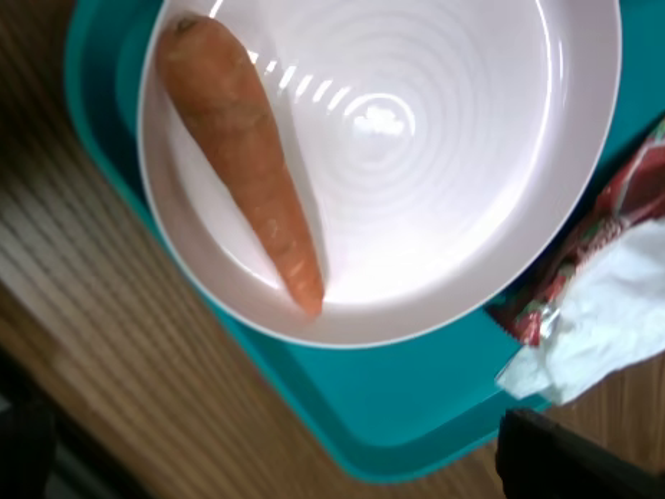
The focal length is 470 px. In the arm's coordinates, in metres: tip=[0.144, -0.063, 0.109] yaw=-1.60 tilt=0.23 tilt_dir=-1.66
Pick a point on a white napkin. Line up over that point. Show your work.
White napkin: pixel (641, 295)
Where the gripper would land: (214, 224)
Error right in the picture ≈ 0.199 m
Error up in the picture ≈ -0.040 m
Picture right, in the arm's axes = (cos(yaw), sin(yaw)) = (cos(-1.60), sin(-1.60)) = (-0.029, -1.000)
Picture up, in the arm's axes = (-sin(yaw), cos(yaw)) = (1.000, -0.029)
Move = error right × picture right + error up × picture up = 0.199 × (-0.029, -1.000) + (-0.040) × (1.000, -0.029) = (-0.046, -0.198) m
Goal = tip + move = (0.144, -0.063) + (-0.046, -0.198) = (0.098, -0.261) m
Length of the move = √((-0.046)² + (-0.198)²) = 0.203 m
Lined up before the move (within 0.02 m)? 0.203 ≥ 0.02, so no
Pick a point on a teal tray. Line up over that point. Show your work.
Teal tray: pixel (401, 403)
Where the gripper would land: (214, 224)
Error right in the picture ≈ 0.104 m
Error up in the picture ≈ -0.123 m
Picture right, in the arm's axes = (cos(yaw), sin(yaw)) = (cos(-1.60), sin(-1.60)) = (-0.029, -1.000)
Picture up, in the arm's axes = (-sin(yaw), cos(yaw)) = (1.000, -0.029)
Move = error right × picture right + error up × picture up = 0.104 × (-0.029, -1.000) + (-0.123) × (1.000, -0.029) = (-0.126, -0.100) m
Goal = tip + move = (0.144, -0.063) + (-0.126, -0.100) = (0.018, -0.163) m
Length of the move = √((-0.126)² + (-0.100)²) = 0.161 m
Lined up before the move (within 0.02 m)? 0.161 ≥ 0.02, so no
